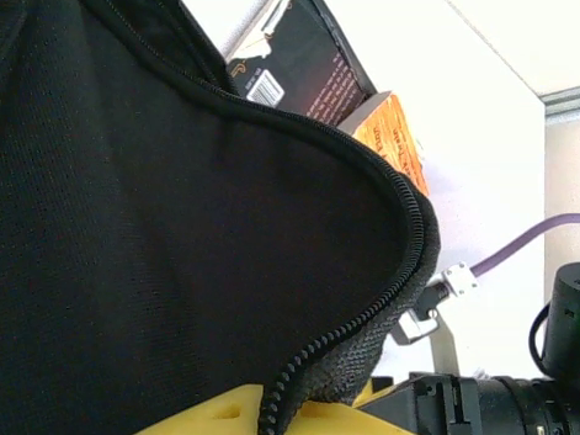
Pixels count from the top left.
- point (377, 25) behind point (161, 350) (depth): 0.27 meters
- point (579, 233) behind point (306, 84) (depth): 0.39 meters
- point (507, 110) behind point (340, 354) (depth): 0.60 meters
- point (490, 333) depth value: 0.59 meters
